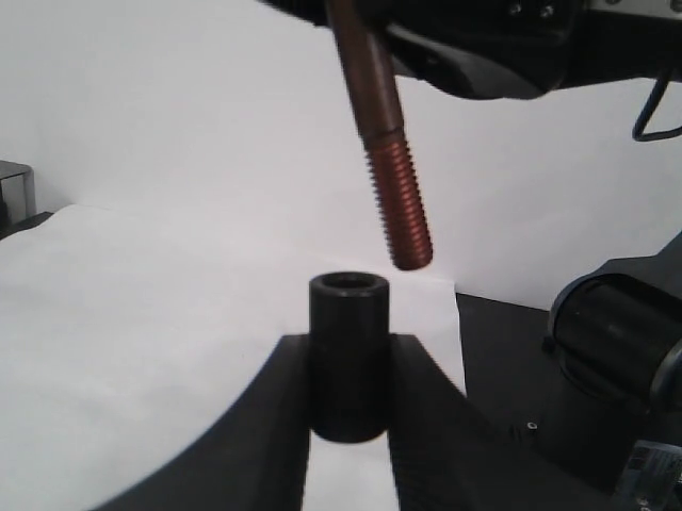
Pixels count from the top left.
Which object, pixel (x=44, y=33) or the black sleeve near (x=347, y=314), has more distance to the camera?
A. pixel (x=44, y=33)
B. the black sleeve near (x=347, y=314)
A. pixel (x=44, y=33)
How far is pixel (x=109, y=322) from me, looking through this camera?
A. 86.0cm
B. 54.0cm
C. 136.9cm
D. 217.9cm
B. 54.0cm
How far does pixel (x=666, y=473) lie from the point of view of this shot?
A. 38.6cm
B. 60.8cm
A. 38.6cm
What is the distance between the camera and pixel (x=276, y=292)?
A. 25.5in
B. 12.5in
A. 25.5in
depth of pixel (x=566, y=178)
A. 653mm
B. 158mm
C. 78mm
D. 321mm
A. 653mm
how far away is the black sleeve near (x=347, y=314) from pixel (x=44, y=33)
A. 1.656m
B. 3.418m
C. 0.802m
C. 0.802m
